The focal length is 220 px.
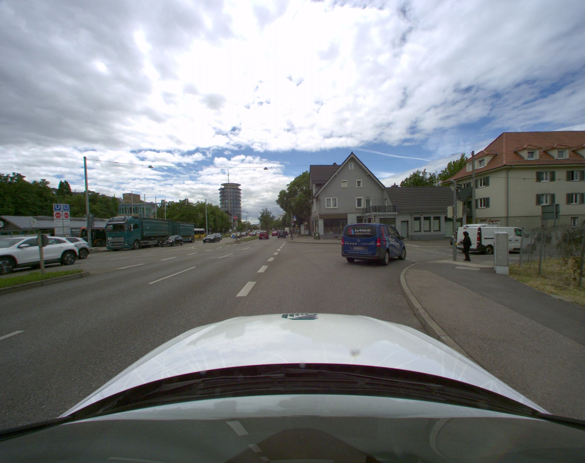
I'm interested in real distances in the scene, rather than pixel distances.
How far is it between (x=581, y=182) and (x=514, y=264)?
3291 centimetres

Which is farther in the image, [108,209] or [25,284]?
[108,209]

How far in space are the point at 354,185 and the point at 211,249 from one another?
21.2 metres

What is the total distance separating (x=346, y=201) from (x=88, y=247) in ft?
89.4

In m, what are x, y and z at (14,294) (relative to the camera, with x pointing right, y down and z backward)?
(-7.18, 1.63, -5.58)

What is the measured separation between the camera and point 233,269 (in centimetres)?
869

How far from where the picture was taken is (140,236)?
26.3m

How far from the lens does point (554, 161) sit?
2709 cm

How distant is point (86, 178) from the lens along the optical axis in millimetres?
25927

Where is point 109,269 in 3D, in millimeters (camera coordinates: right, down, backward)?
(-7887, 1623, -9245)

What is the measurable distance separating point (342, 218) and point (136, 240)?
85.2ft

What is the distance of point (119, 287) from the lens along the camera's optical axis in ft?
19.8

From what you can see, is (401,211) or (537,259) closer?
(537,259)

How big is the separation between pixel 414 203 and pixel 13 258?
1327 inches

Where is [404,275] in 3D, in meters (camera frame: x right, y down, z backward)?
(3.36, 1.38, -6.81)

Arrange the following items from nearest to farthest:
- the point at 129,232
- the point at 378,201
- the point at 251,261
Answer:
1. the point at 251,261
2. the point at 129,232
3. the point at 378,201

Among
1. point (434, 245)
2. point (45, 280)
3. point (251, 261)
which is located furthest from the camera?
point (434, 245)

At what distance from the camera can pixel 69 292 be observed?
5711 mm

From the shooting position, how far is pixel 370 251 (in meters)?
9.13

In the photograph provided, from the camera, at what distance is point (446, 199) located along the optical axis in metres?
28.9

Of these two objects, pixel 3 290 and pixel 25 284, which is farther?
pixel 25 284

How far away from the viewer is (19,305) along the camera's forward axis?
4.68 meters

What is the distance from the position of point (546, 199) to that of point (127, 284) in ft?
140
